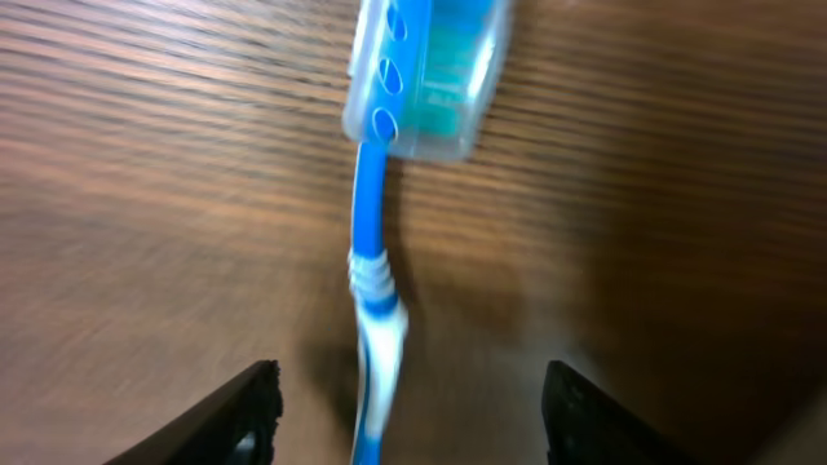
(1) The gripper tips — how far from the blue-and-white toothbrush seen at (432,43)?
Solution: 7.0 cm
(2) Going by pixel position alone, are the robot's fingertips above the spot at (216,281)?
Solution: no
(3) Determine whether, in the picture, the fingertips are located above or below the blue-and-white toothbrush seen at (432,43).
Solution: below
